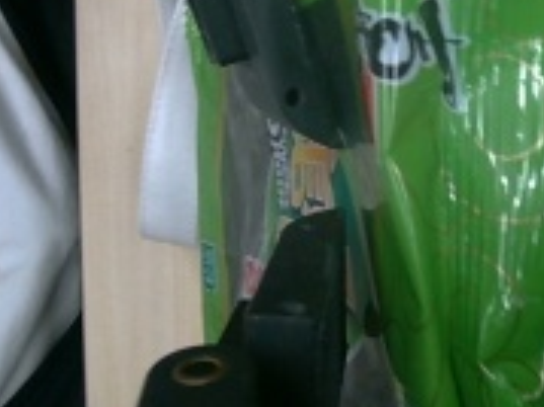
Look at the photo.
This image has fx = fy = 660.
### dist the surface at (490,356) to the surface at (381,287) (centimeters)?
1.8 centimeters

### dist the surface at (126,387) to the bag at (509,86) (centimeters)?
28.8 centimeters

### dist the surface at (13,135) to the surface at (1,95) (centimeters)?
2.4 centimeters

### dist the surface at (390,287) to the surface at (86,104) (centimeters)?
26.9 centimeters

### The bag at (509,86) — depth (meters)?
0.074 meters

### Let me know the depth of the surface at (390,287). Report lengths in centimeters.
8.5 centimeters

